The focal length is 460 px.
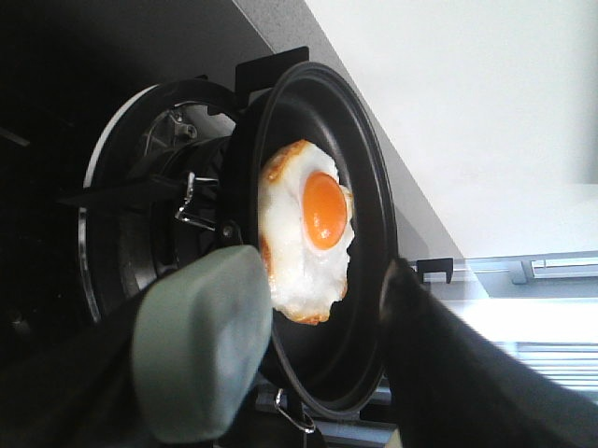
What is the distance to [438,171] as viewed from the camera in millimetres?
756

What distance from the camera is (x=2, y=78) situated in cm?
17.5

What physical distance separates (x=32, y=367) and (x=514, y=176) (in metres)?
0.791

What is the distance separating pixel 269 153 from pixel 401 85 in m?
0.378

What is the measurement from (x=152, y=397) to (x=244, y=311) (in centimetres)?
3.0

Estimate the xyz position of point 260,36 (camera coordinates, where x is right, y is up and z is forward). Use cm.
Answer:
(-3.1, 13.0, 36.0)

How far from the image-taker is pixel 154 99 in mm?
230

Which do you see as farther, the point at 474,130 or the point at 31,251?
the point at 474,130

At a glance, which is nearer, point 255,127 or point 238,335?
point 238,335

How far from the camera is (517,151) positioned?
677 mm

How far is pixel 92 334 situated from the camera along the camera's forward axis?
0.080 metres

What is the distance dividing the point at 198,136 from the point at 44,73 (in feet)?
0.276

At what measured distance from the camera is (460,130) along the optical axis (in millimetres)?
636

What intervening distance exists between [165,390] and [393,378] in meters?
0.053

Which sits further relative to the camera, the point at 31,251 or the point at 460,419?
the point at 31,251

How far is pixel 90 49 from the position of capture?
21.4cm

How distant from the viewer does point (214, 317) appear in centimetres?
8.9

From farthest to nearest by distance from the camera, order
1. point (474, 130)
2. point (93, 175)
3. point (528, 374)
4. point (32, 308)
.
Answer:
point (474, 130), point (93, 175), point (32, 308), point (528, 374)

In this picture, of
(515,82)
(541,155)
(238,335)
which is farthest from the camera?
(541,155)

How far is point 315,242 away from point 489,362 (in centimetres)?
15.9

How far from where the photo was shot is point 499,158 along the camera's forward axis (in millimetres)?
699

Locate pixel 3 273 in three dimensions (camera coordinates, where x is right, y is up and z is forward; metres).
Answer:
(-0.106, -0.025, 0.166)

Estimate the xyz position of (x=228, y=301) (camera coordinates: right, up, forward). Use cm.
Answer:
(-1.5, -2.1, 9.7)
